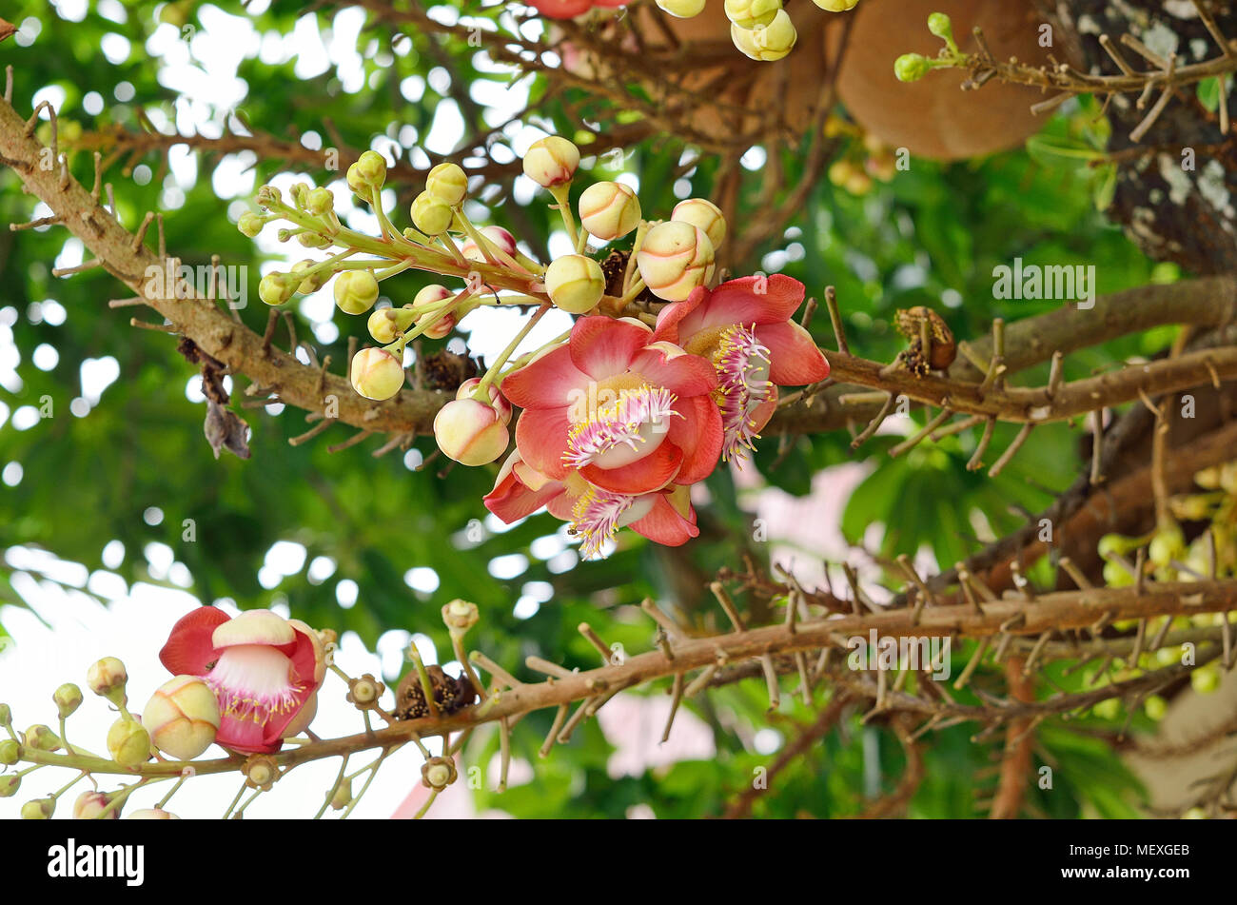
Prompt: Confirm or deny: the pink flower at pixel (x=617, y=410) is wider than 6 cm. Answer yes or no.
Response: yes

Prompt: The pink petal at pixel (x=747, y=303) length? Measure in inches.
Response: 2.2 in

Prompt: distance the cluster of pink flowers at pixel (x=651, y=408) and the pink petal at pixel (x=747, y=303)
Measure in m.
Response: 0.077 m

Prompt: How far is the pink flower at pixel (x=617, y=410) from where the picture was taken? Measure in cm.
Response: 76.8 cm

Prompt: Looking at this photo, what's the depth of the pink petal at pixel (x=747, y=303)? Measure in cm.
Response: 80.8 cm

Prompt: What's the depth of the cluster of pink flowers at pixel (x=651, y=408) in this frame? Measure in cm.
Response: 76.5 cm

